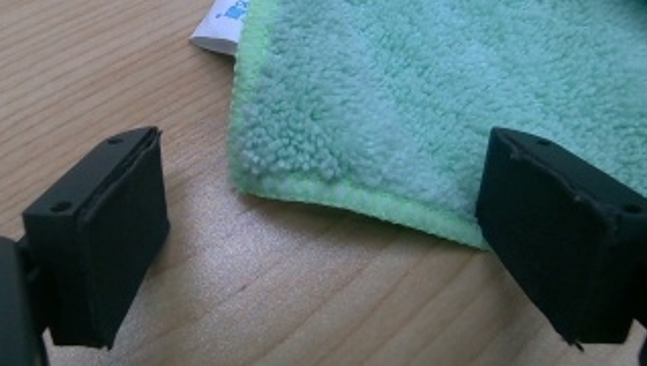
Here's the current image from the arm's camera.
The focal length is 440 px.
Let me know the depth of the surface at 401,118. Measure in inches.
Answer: Somewhere near 4.0 in.
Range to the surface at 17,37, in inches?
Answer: Depth: 4.5 in.
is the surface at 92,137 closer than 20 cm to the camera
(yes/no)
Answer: Yes.
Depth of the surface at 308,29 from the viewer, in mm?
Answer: 100 mm.
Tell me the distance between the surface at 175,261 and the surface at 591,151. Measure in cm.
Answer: They're about 9.5 cm apart.
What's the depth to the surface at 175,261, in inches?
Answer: It's roughly 3.9 in from the lens.
